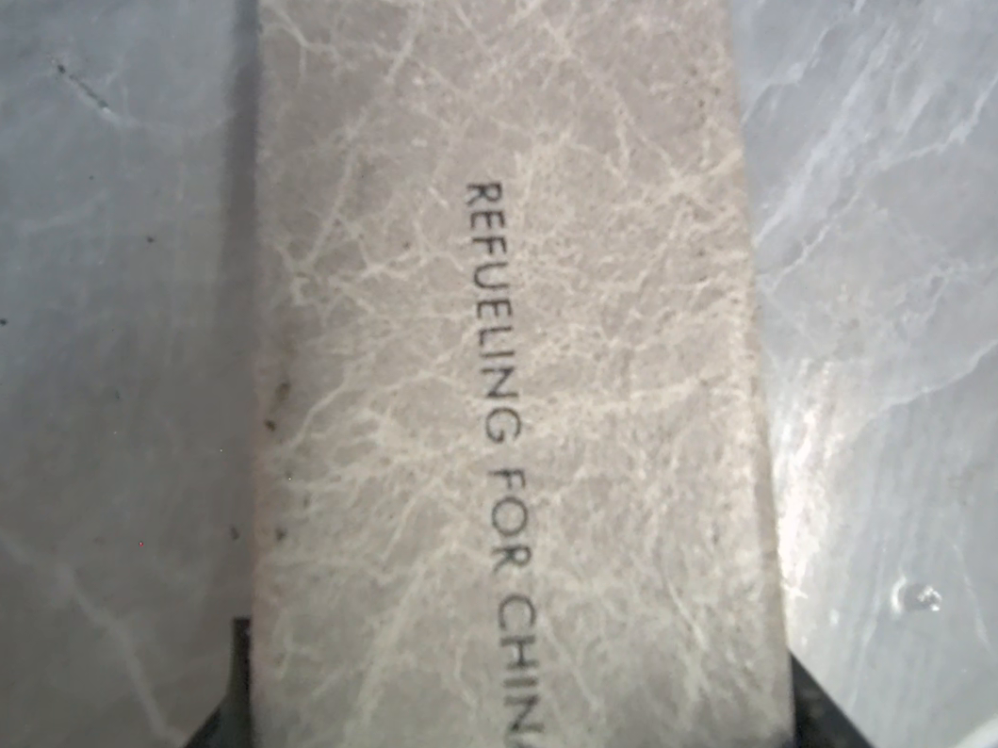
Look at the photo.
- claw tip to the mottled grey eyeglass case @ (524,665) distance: 2.0 centimeters.
